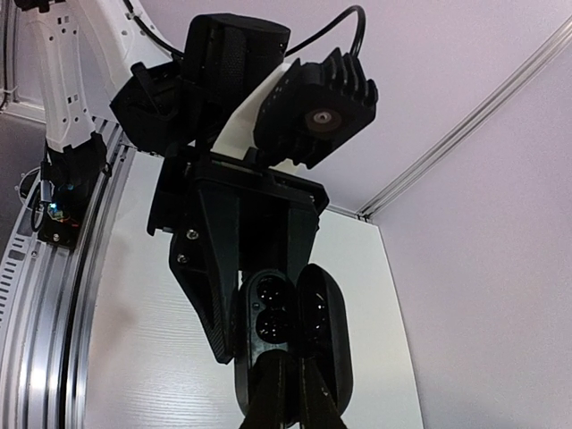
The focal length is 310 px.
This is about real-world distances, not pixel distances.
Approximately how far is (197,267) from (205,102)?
119mm

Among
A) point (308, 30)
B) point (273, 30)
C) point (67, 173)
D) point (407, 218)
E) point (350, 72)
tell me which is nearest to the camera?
point (350, 72)

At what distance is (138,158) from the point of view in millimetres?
577

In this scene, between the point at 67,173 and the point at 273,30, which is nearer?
the point at 273,30

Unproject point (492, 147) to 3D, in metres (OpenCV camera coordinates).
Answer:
(0.495, -0.159, 0.610)

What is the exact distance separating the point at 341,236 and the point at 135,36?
2.195 feet

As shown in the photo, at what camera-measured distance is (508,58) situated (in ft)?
1.711

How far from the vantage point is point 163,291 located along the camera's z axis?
1.508ft

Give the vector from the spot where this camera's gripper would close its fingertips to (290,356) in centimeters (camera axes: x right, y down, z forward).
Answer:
(0.0, 0.1, 1.4)

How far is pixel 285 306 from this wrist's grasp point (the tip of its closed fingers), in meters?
0.031

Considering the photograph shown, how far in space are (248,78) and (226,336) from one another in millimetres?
157

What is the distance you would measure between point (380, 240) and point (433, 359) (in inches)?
14.91

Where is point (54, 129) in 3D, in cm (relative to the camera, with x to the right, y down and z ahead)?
(-30.2, -11.0, 30.6)

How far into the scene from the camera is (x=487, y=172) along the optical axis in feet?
2.013

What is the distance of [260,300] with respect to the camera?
11.7cm

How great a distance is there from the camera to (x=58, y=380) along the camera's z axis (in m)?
0.291

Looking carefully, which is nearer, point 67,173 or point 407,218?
point 67,173

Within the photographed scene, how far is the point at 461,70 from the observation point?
0.555m

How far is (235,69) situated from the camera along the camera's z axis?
18.1cm

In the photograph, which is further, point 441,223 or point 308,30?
point 441,223

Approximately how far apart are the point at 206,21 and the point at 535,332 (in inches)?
27.70

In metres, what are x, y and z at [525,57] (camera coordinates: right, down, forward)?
(0.582, -0.381, 0.514)

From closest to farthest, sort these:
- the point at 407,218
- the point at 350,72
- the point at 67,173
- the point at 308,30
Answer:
1. the point at 350,72
2. the point at 67,173
3. the point at 308,30
4. the point at 407,218

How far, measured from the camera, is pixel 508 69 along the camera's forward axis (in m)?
0.546

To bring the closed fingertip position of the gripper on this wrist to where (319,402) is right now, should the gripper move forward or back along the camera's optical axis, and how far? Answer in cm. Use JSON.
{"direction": "back", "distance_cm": 2.8}

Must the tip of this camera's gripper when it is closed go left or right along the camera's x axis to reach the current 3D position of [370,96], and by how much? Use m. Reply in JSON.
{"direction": "right", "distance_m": 0.031}

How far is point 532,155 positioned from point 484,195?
0.150 metres
